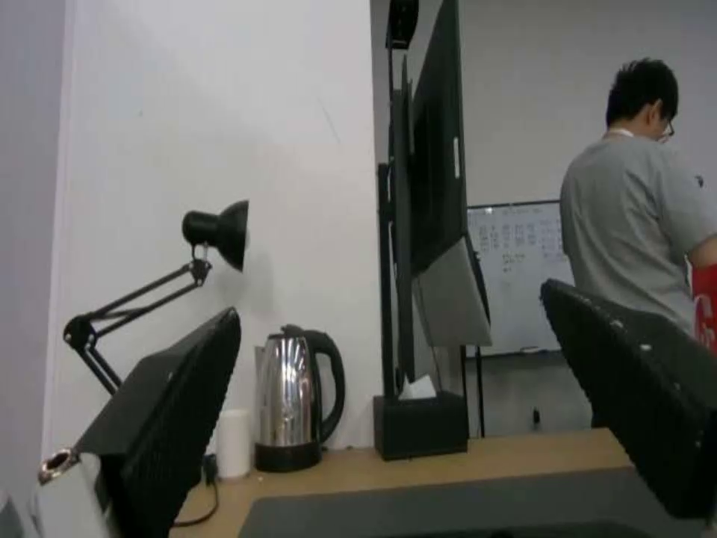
### Quick check: width of the kettle in cm?
20.1 cm.

### If you measured straight from the kettle located at (292, 432) to the black desk lamp located at (222, 230) with a ruler, what would you get in cm?
35.5 cm.

### Guess how far the kettle is from the lens. I need it in cm.
78.3 cm.

